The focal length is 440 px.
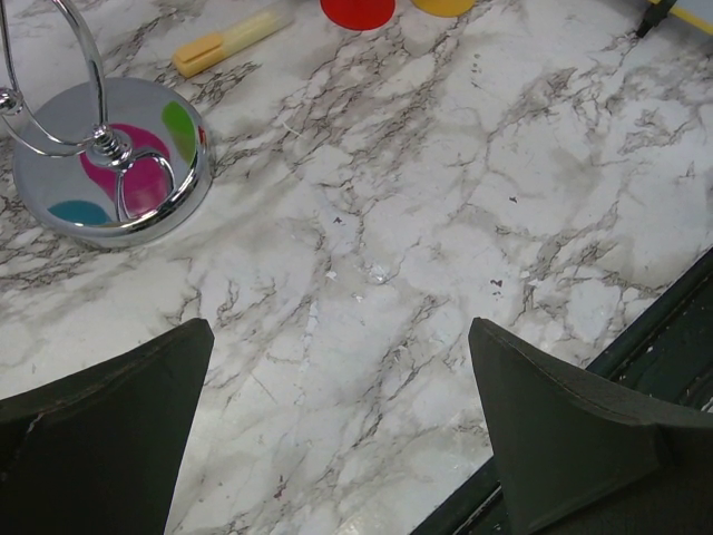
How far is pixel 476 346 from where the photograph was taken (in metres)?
0.14

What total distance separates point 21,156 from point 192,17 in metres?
0.20

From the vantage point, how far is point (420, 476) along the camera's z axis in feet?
0.99

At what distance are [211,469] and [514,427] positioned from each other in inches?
9.71

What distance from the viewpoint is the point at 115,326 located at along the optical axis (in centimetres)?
31.3

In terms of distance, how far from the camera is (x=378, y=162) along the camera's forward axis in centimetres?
37.6

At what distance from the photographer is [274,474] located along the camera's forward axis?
0.29 meters

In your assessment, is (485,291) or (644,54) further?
(644,54)

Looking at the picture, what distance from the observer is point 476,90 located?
16.16 inches

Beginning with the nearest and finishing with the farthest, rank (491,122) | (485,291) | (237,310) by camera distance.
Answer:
(237,310) → (485,291) → (491,122)

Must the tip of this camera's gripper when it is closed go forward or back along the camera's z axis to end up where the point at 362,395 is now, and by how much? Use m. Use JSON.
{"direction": "forward", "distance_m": 0.165}

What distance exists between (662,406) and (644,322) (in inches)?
13.06

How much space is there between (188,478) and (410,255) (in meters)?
0.23

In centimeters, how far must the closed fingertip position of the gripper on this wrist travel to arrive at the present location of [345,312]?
18.3

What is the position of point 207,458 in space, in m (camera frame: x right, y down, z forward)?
(-0.103, 0.125, 0.292)

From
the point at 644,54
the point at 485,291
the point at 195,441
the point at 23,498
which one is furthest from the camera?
the point at 644,54

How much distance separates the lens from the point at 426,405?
1.038 feet

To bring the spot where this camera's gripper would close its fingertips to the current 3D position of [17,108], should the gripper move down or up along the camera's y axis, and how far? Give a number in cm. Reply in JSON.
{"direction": "up", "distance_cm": 10.7}

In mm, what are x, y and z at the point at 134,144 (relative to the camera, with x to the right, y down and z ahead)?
(-176, -100, 337)

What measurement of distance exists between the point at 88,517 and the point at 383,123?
1.193 ft

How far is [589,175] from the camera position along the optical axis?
0.39 meters

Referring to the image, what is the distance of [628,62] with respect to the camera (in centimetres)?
44.1

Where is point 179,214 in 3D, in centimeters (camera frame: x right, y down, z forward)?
(-13.9, -4.5, 33.4)

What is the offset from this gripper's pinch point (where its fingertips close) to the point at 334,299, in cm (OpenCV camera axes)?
(-1.3, 0.1, 18.5)

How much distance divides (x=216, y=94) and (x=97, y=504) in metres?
0.37

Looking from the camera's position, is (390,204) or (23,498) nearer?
(23,498)
